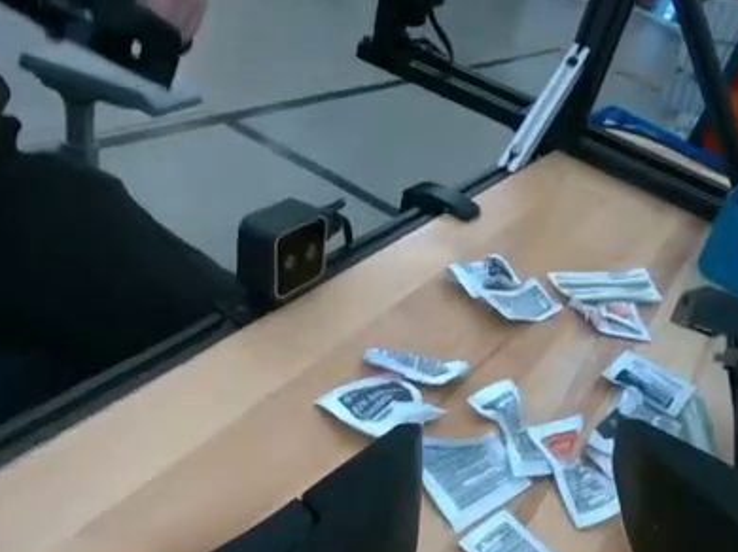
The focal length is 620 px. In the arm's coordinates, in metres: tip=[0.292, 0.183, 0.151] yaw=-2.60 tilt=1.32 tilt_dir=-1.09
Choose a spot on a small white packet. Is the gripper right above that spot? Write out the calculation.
Small white packet: at (474, 486)
Where the gripper would land: below the image
Gap right in the image ≈ 0.030 m
Gap up in the image ≈ 0.117 m
Image right, in the arm's axes = (cos(yaw), sin(yaw)) = (cos(-2.60), sin(-2.60)) = (-0.857, -0.516)
Image up, in the arm's axes = (-sin(yaw), cos(yaw)) = (0.516, -0.857)
Move = gap right × image right + gap up × image up = 0.030 × (-0.857, -0.516) + 0.117 × (0.516, -0.857) = (0.035, -0.116) m
New position = tip + move = (0.292, 0.183) + (0.035, -0.116) = (0.327, 0.067) m
Length of the move = √(0.035² + (-0.116)²) = 0.121 m
Lined up (within 0.02 m)? 0.121 ≥ 0.02, so no
